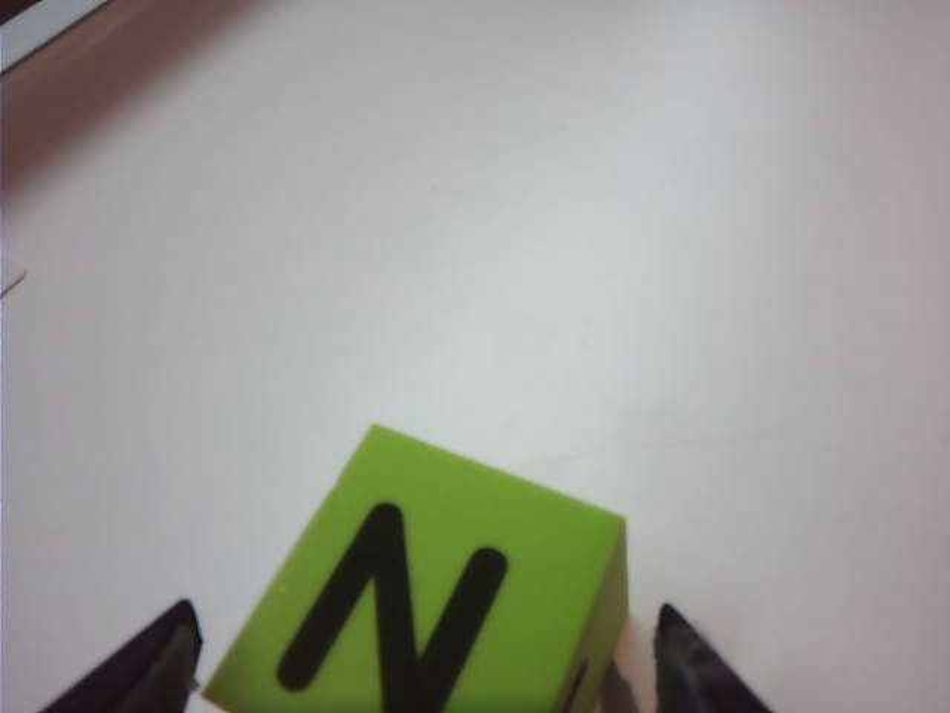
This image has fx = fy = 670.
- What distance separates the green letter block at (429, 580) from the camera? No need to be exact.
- It's roughly 10cm from the lens.
